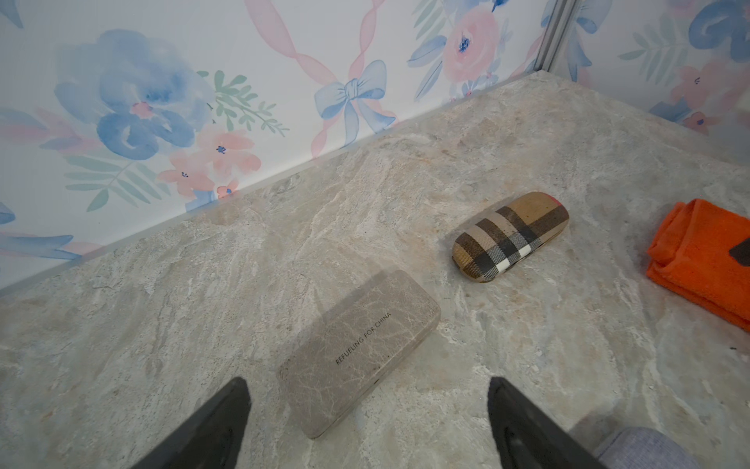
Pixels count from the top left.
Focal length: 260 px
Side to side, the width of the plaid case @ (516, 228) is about 0.06 m.
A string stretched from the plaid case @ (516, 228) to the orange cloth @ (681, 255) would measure 0.16 m.
